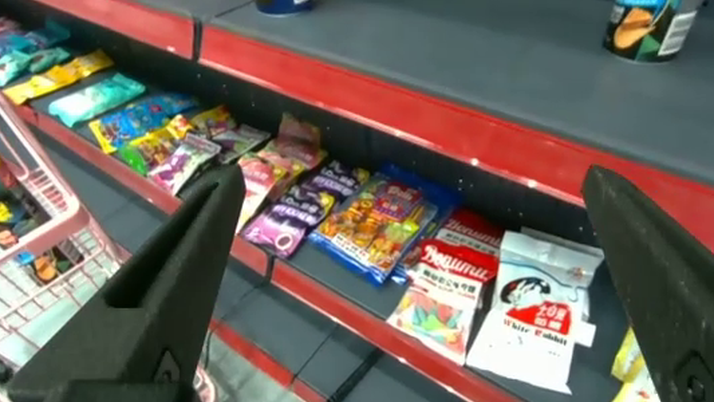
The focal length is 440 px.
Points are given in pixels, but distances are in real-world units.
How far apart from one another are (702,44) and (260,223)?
26.53 inches

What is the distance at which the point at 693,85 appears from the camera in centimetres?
34.9

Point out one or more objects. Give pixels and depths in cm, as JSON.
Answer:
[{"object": "candy packets", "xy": [379, 223], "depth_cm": 76.2}]

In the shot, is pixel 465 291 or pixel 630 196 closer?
pixel 630 196

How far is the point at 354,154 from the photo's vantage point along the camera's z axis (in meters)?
0.929

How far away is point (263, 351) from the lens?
3.542ft

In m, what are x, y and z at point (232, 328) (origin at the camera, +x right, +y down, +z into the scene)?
(-0.308, 0.319, 1.125)

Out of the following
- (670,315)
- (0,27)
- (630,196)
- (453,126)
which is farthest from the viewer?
(0,27)

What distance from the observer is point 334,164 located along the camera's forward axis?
0.915m

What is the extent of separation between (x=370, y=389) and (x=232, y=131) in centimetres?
66.5

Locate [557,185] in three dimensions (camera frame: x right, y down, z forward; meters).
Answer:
(0.142, -0.011, 0.306)

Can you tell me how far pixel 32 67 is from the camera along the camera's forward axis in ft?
4.300

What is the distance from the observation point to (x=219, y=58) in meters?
0.462

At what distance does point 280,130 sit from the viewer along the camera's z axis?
1.016 m

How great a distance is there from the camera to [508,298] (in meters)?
0.631

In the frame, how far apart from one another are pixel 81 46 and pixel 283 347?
3.653 ft

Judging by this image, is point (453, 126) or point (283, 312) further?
point (283, 312)

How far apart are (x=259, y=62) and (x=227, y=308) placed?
2.865 ft
